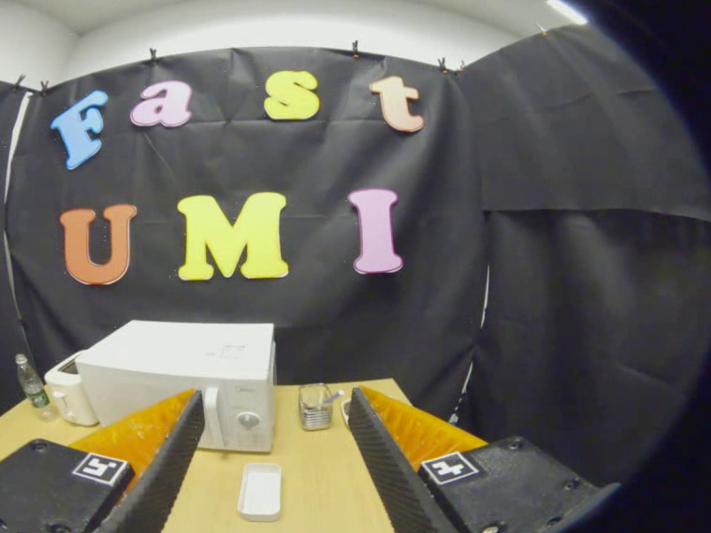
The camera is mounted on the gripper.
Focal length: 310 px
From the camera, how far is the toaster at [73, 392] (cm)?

37.1

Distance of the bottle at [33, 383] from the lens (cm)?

32.0

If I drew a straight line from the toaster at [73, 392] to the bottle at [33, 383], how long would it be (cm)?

13.0

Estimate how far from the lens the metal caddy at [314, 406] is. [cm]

64.9

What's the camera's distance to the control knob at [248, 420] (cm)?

46.7

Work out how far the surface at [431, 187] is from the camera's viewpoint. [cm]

103.8

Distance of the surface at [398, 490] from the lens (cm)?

7.2

